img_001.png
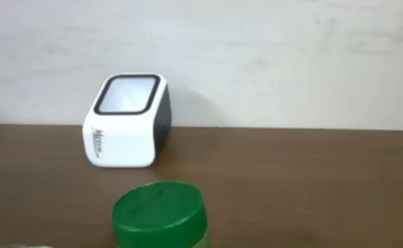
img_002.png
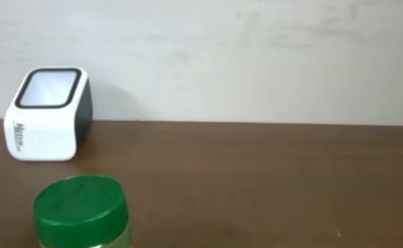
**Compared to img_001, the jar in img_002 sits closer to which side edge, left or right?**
left

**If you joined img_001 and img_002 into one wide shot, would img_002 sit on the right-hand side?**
yes

